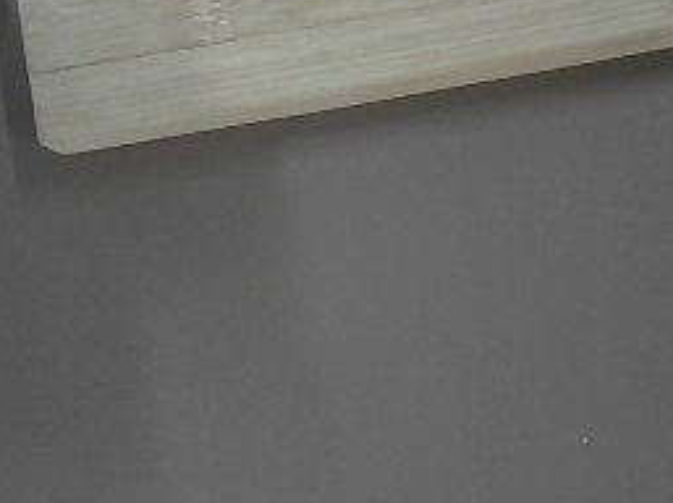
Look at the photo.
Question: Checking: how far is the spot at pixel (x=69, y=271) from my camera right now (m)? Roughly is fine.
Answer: 0.36 m.

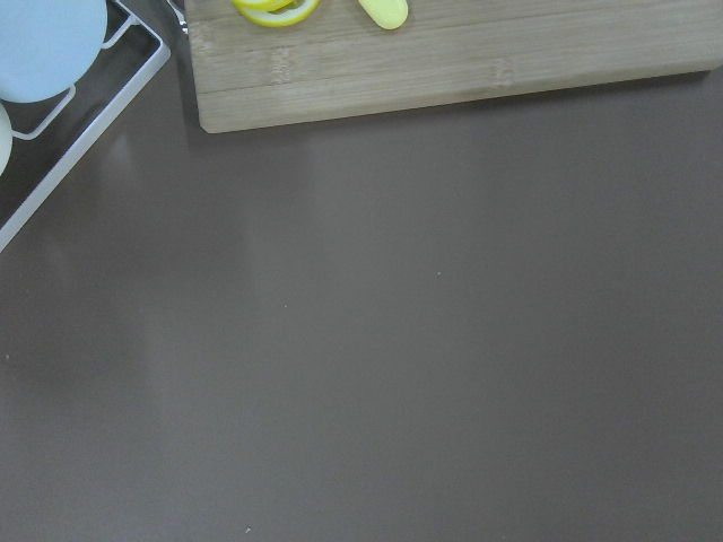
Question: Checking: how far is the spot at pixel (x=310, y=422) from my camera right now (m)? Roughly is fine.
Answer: 0.33 m.

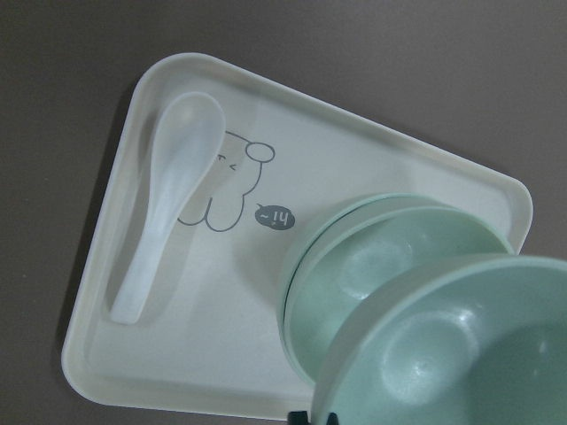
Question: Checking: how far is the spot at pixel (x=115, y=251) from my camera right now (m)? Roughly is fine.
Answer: 0.24 m.

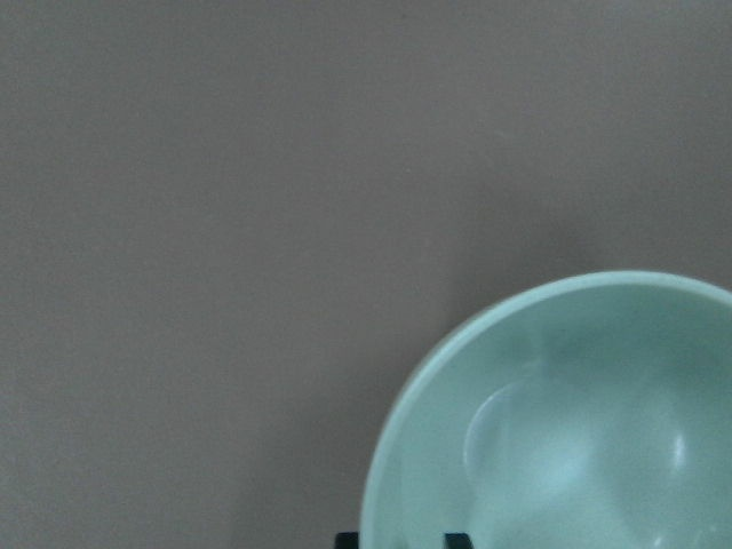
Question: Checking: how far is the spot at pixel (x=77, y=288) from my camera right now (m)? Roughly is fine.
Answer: 0.18 m.

